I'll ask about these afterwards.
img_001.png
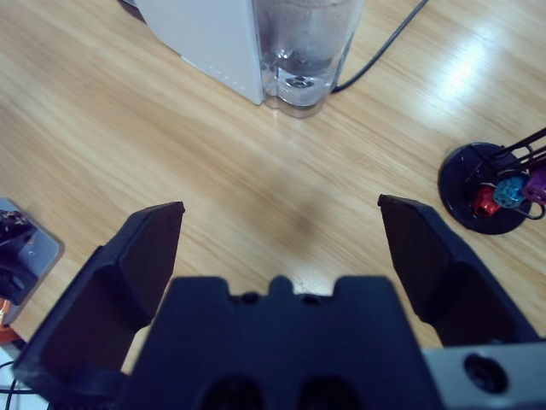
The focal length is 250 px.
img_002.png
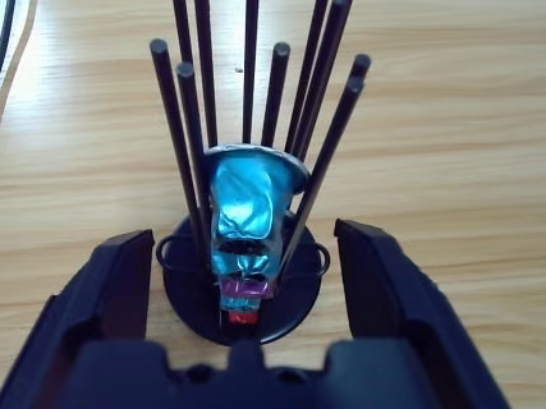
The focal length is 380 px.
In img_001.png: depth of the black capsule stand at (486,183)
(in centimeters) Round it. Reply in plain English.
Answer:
Around 27 centimeters.
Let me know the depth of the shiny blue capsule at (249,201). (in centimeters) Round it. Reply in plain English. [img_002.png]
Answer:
Approximately 10 centimeters.
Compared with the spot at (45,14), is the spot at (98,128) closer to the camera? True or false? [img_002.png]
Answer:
True
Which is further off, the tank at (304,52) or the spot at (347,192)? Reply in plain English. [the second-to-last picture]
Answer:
The spot at (347,192) is the farther one.
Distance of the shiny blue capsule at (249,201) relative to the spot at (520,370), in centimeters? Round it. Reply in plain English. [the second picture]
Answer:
Estimated: 26 centimeters.
